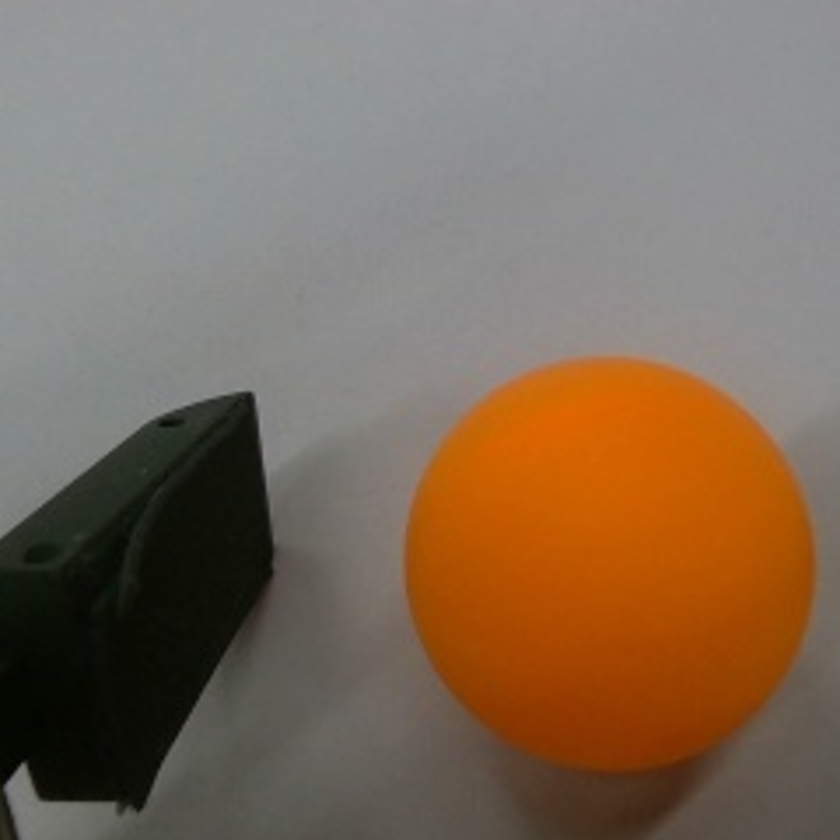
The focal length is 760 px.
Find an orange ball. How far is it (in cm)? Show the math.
Pixel: (617, 610)
Edges: (407, 565), (813, 565)
Size in pixels = 813 - 407 = 406 px
Physical size: about 3.8 cm
Depth = focal length * physical size / size in pixels = 760 * 3.8 / 406 = 7.1 cm
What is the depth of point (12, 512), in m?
0.104
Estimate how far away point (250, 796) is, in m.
0.088
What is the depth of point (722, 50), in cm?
13.9
